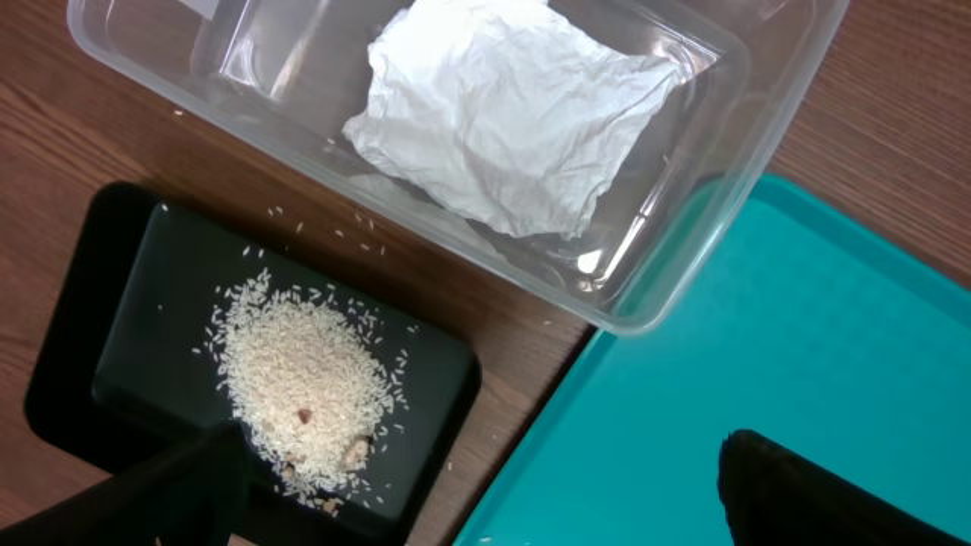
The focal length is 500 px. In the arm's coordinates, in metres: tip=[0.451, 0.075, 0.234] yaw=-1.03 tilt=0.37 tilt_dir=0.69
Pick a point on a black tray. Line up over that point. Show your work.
Black tray: at (123, 396)
Spot straight below the gripper: (506, 293)
Gap right in the picture ≈ -0.285 m
Gap up in the picture ≈ -0.084 m
Picture right, in the arm's axes = (cos(yaw), sin(yaw)) = (cos(-1.03), sin(-1.03)) = (0.515, -0.857)
Picture up, in the arm's axes = (-sin(yaw), cos(yaw)) = (0.857, 0.515)
Move = gap right × picture right + gap up × picture up = -0.285 × (0.515, -0.857) + (-0.084) × (0.857, 0.515) = (-0.219, 0.201) m
New position = tip + move = (0.451, 0.075) + (-0.219, 0.201) = (0.232, 0.276) m
Length of the move = √((-0.219)² + 0.201²) = 0.297 m
Already lined up (within 0.02 m)? 0.297 ≥ 0.02, so no
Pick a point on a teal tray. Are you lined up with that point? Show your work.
Teal tray: at (807, 349)
Spot straight below the gripper: (506, 293)
Gap right in the picture ≈ 0.198 m
Gap up in the picture ≈ -0.031 m
Picture right, in the arm's axes = (cos(yaw), sin(yaw)) = (cos(-1.03), sin(-1.03)) = (0.515, -0.857)
Picture up, in the arm's axes = (-sin(yaw), cos(yaw)) = (0.857, 0.515)
Move = gap right × picture right + gap up × picture up = 0.198 × (0.515, -0.857) + (-0.031) × (0.857, 0.515) = (0.075, -0.186) m
New position = tip + move = (0.451, 0.075) + (0.075, -0.186) = (0.526, -0.111) m
Length of the move = √(0.075² + (-0.186)²) = 0.201 m
Lined up (within 0.02 m)? 0.201 ≥ 0.02, so no
